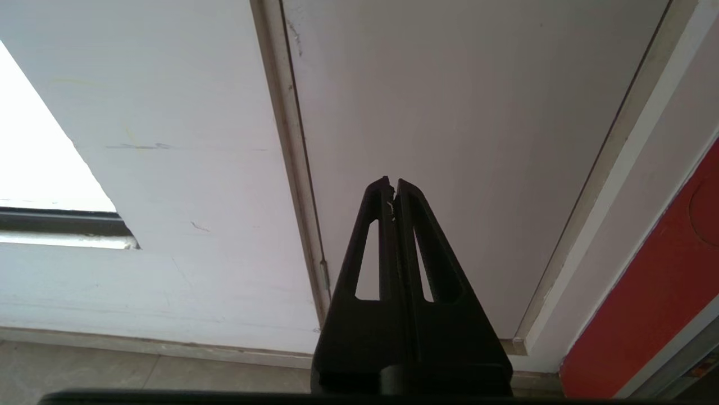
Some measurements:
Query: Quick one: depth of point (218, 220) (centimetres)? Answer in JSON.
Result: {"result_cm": 76.9}
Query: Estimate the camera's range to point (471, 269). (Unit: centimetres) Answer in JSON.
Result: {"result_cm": 83.0}
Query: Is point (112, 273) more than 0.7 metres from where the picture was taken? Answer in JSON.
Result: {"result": true}
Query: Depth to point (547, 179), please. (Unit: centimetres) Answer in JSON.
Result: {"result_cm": 65.0}
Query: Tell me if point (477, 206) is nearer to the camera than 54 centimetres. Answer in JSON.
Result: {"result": false}
